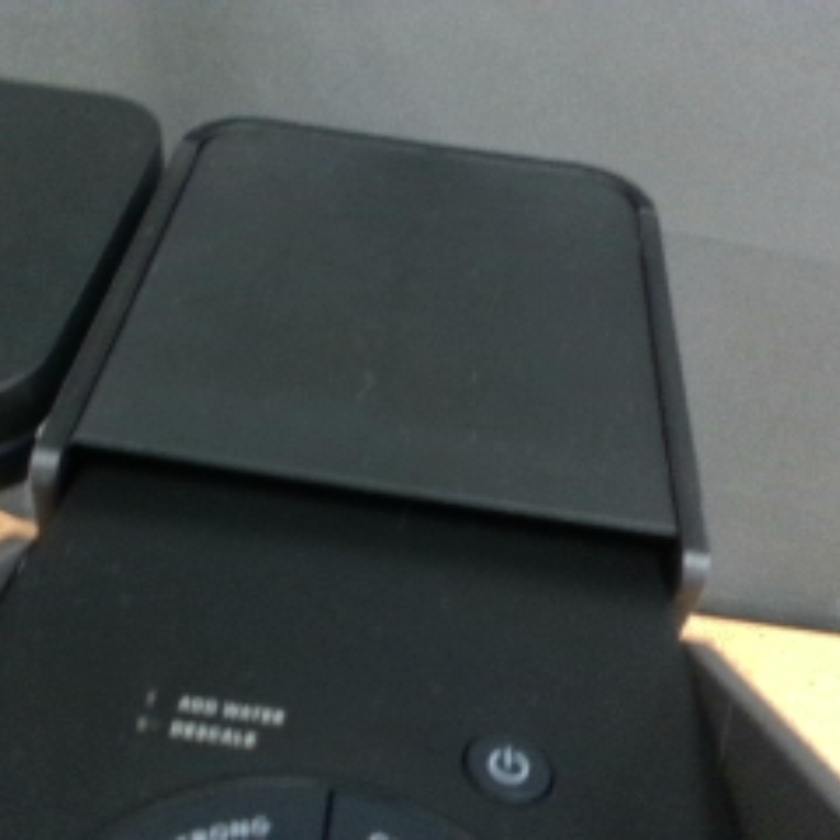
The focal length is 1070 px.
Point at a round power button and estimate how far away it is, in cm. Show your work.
Position in the image: (509, 771)
Edges: (467, 749), (549, 790)
Size in the image = sqrt((549 - 467)**2 + (790 - 749)**2) = 92 px
Physical size ~ 1.2 cm
Depth = focal length * physical size / size in the image = 1070 * 1.2 / 92 = 14.0 cm
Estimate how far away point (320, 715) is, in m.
0.156
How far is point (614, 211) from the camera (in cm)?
26.1
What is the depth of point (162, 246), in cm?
23.5
